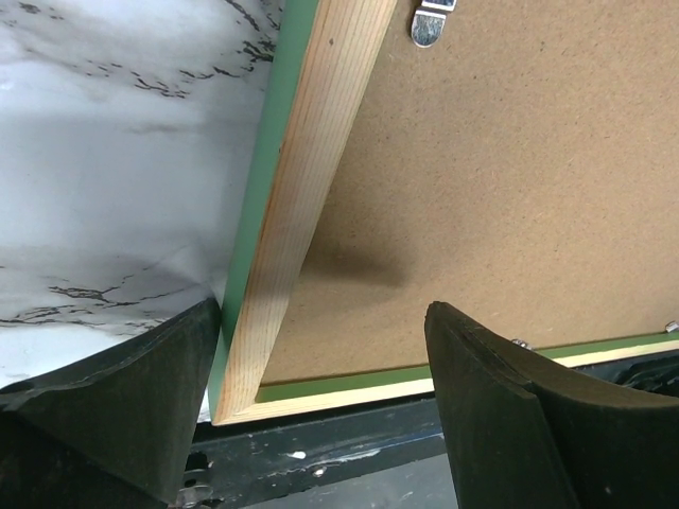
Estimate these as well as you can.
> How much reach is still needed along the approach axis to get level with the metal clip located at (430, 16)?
0.026m.
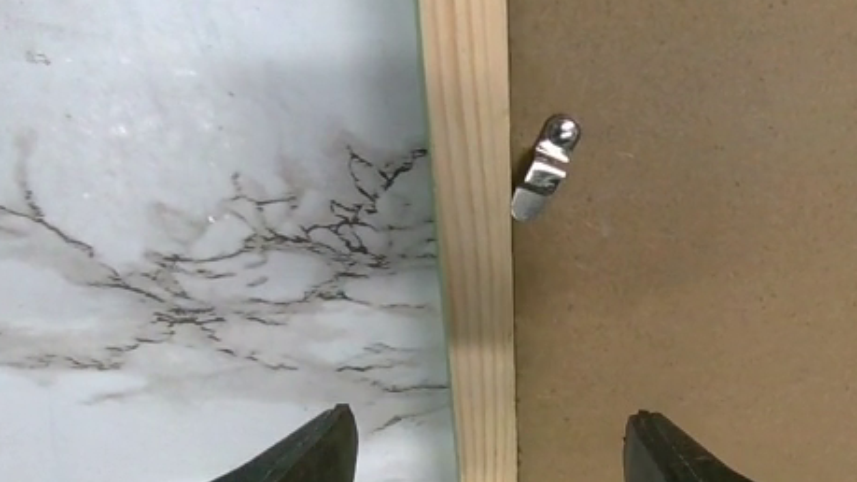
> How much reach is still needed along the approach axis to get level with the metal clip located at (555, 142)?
0.048m.
